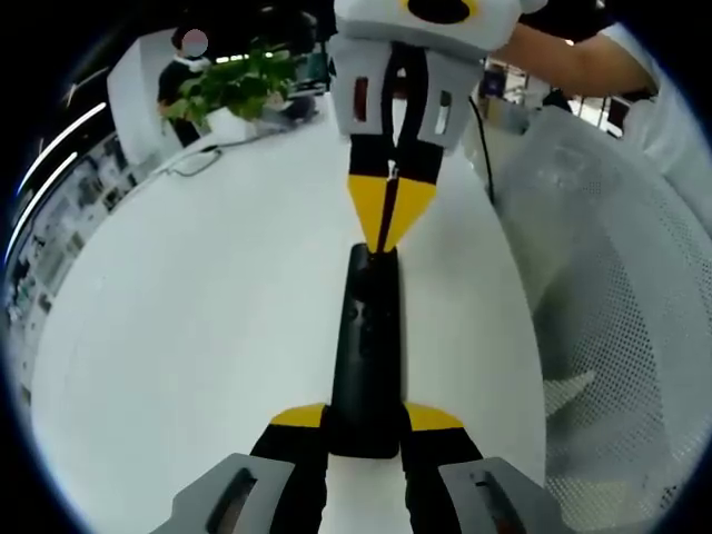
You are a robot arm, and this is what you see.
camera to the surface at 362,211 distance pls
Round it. Approx. 5 in.
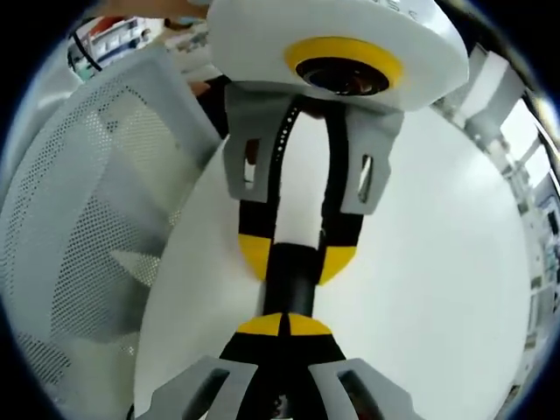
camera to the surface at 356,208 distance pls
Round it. Approx. 4 in.
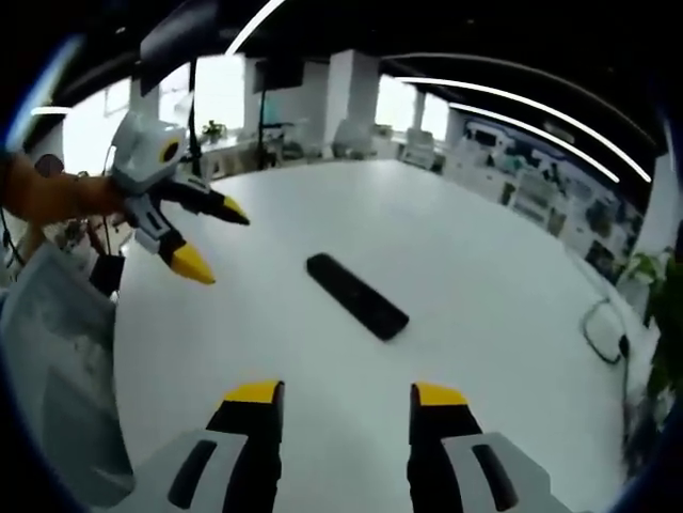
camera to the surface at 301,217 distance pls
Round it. Approx. 17 in.
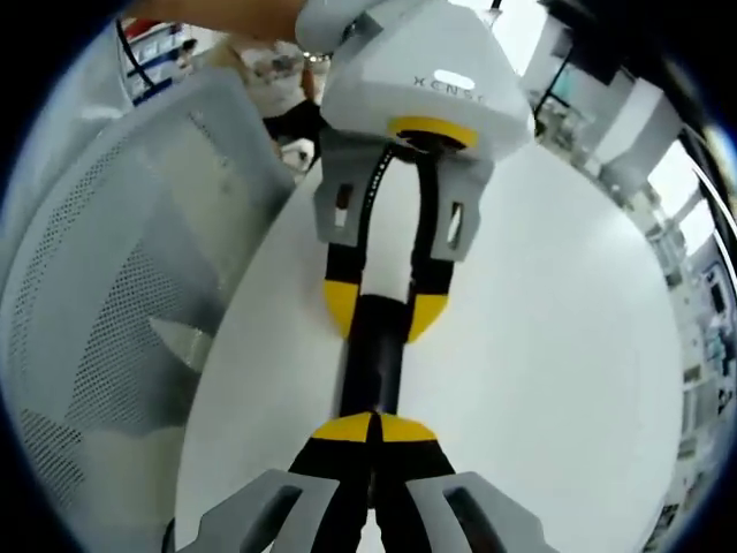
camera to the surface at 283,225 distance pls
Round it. Approx. 8 in.
